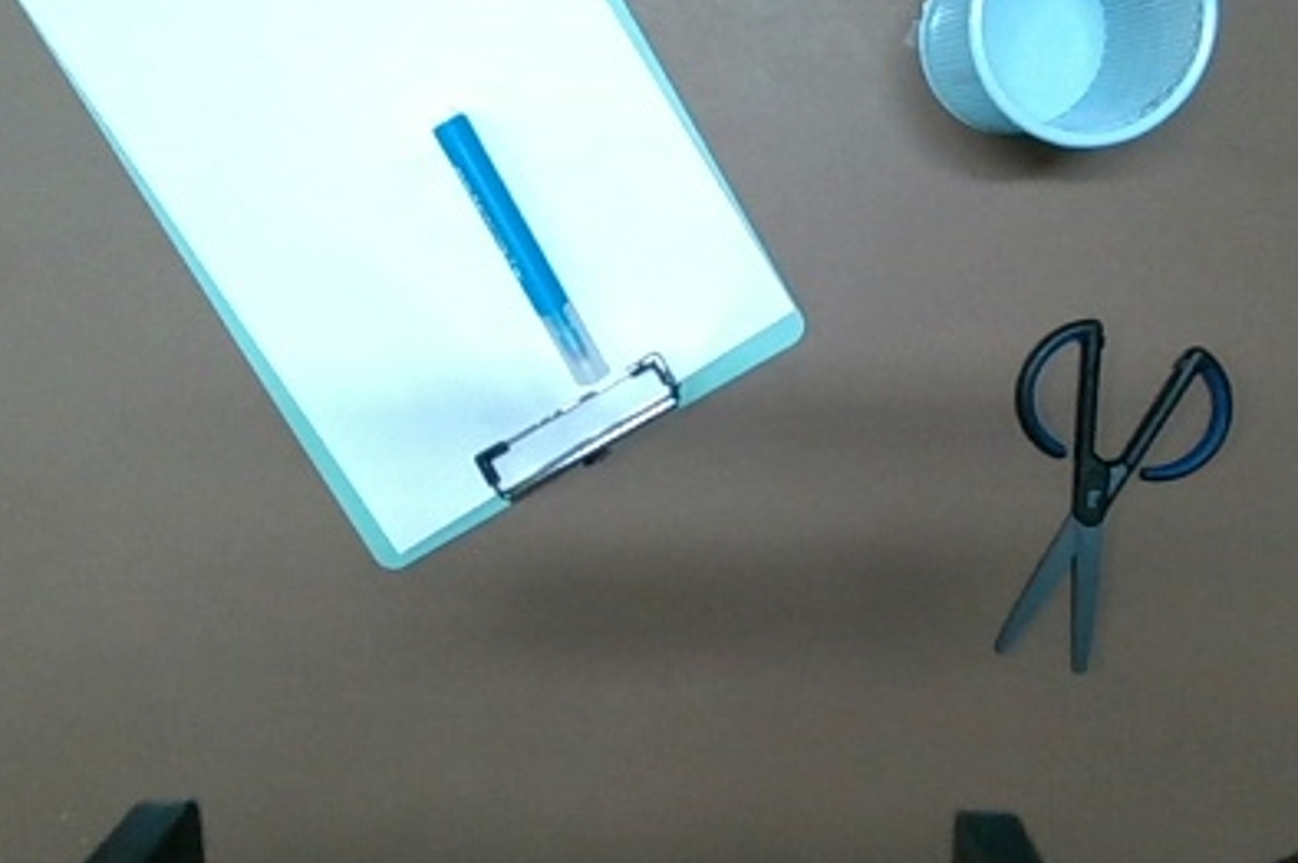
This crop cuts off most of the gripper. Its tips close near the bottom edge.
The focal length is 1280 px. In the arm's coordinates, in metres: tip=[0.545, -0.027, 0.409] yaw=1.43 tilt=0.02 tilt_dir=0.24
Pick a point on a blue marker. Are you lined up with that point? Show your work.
Blue marker: pixel (456, 136)
Spot straight below the gripper: (634, 394)
Offset right in the image ≈ -0.074 m
Offset up in the image ≈ 0.113 m
Image right, in the arm's axes = (cos(yaw), sin(yaw)) = (cos(1.43), sin(1.43)) = (0.140, 0.990)
Image up, in the arm's axes = (-sin(yaw), cos(yaw)) = (-0.990, 0.140)
Move = offset right · image right + offset up · image up = -0.074 · (0.140, 0.990) + 0.113 · (-0.990, 0.140) = (-0.122, -0.057) m
Target = tip + move = (0.545, -0.027) + (-0.122, -0.057) = (0.423, -0.084) m
Distance to move = √((-0.122)² + (-0.057)²) = 0.135 m
Lined up (within 0.02 m)? 0.135 ≥ 0.02, so no
